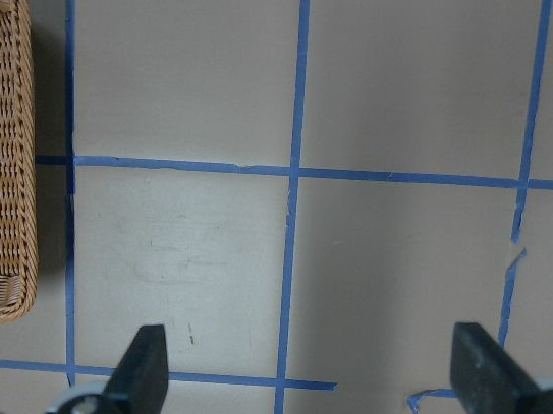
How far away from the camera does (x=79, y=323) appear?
523 millimetres

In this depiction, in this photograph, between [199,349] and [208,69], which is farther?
[199,349]

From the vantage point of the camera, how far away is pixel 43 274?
518 millimetres

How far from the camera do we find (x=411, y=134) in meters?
0.493

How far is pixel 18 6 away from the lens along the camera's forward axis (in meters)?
0.420

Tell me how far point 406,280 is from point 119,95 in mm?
359

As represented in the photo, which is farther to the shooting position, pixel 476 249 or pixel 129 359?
pixel 476 249

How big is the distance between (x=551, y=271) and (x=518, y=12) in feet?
0.882

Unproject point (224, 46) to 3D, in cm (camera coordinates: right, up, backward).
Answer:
(-5.3, 16.3, -48.6)

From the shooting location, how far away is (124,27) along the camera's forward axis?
1.592 feet

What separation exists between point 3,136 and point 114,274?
7.14 inches

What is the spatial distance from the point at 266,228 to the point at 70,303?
232 mm

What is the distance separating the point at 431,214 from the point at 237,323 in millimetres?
239

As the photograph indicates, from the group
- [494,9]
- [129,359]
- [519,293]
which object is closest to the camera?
[129,359]

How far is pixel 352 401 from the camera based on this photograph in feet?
1.734

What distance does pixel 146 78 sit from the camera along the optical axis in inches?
19.32

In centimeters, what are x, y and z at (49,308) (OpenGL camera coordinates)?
(-25.1, -11.3, -52.2)

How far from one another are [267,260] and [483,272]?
23.1 cm

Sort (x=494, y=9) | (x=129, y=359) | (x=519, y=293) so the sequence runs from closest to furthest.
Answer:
(x=129, y=359)
(x=494, y=9)
(x=519, y=293)

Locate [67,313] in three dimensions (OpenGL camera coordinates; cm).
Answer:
(-23.1, -11.8, -52.2)

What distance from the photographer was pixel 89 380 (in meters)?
0.532

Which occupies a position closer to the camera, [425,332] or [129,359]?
[129,359]

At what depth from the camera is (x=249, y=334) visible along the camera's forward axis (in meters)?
0.521
